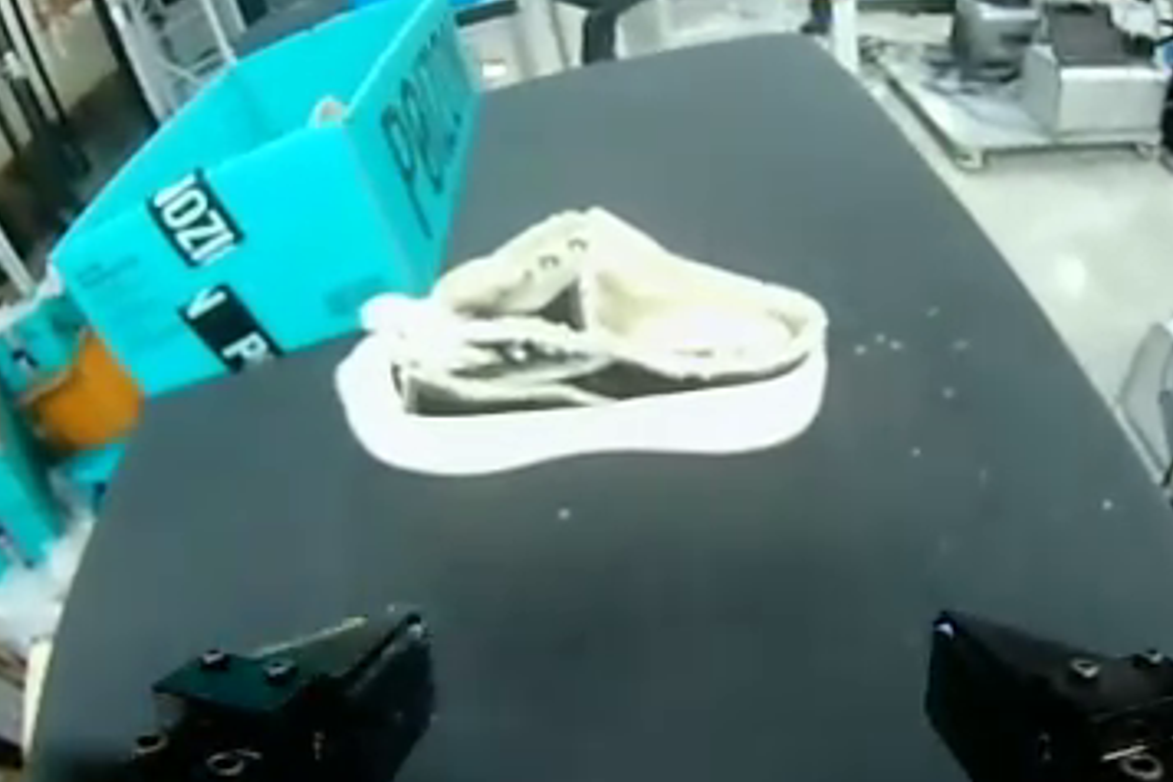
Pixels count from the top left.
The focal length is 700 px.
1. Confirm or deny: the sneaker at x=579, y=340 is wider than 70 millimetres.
Yes.
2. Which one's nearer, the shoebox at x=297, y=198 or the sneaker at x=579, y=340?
The sneaker.
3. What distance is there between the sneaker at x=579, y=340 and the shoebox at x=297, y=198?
0.247 metres.
